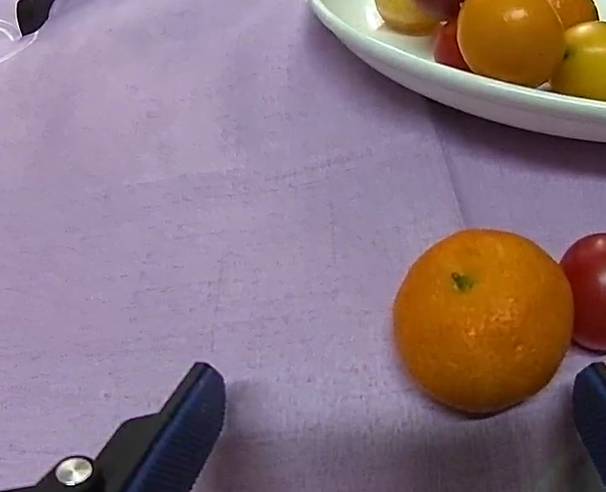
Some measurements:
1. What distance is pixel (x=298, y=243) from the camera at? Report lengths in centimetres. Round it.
16 cm
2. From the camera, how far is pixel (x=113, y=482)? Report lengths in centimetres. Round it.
8 cm
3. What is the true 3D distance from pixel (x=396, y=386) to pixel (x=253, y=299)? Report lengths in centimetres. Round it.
5 cm
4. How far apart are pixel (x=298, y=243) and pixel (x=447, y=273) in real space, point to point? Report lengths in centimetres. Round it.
6 cm
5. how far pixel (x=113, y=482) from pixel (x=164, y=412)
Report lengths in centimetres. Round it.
2 cm
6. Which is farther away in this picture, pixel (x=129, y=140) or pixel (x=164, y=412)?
pixel (x=129, y=140)
